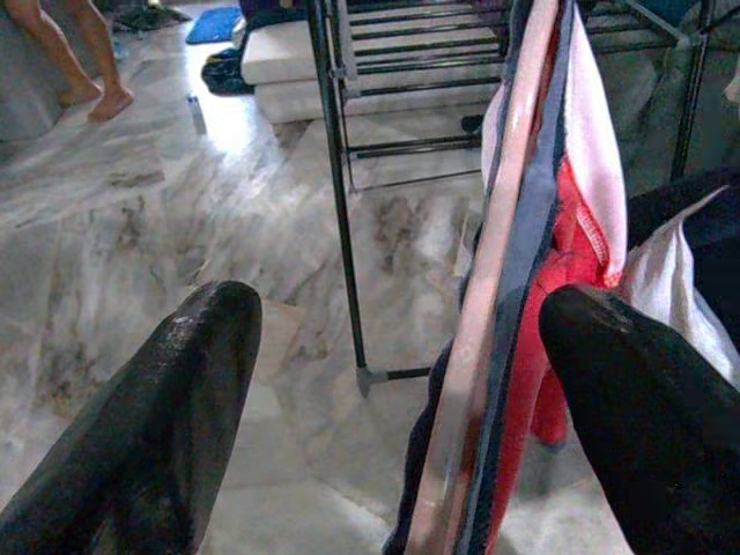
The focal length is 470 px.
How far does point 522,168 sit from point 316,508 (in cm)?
73.1

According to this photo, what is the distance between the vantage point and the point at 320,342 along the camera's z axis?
910 millimetres

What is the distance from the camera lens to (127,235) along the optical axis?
3.797 feet

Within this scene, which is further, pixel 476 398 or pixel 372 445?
pixel 372 445

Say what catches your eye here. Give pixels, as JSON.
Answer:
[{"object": "pale hanger", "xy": [486, 289]}]

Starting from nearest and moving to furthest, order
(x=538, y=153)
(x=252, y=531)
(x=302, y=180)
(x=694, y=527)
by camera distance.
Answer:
(x=694, y=527) < (x=538, y=153) < (x=252, y=531) < (x=302, y=180)

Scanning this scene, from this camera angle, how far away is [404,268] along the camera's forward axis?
1.027 metres

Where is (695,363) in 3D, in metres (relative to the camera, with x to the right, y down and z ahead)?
(0.046, 0.013, 0.067)

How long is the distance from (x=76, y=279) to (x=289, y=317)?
53.3 centimetres

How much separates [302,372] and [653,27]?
2.581ft

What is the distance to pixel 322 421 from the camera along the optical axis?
0.809m

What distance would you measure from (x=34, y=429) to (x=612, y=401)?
1040 mm

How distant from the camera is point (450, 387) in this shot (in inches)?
3.58

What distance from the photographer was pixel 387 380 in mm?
849

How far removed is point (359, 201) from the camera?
1.177 m

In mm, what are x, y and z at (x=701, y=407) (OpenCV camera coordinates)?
(43, 17, 60)

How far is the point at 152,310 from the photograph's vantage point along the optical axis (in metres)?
0.993

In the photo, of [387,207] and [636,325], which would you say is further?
[387,207]
